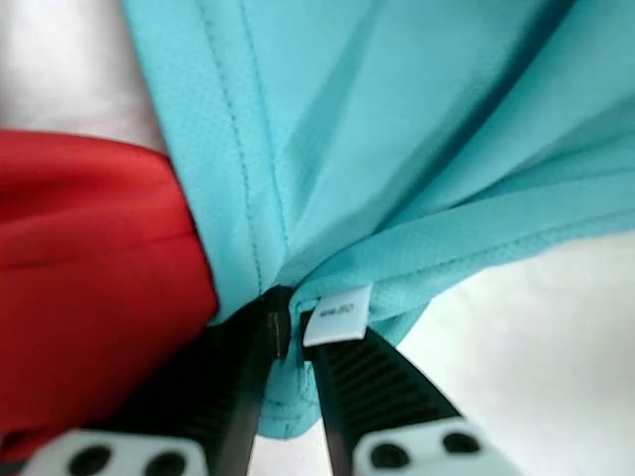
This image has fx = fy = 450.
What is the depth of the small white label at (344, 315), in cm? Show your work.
True size ≈ 1.6 cm
Opposite edges: (308, 321), (369, 311)
Apparent size = √((369 - 308)² + (321 - 311)²) = 62 px
Depth = focal length · true size / apparent size = 450 · 1.6 / 62 = 11.6 cm
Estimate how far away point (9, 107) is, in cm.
11.1
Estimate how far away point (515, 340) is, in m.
0.14
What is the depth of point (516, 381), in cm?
14.1
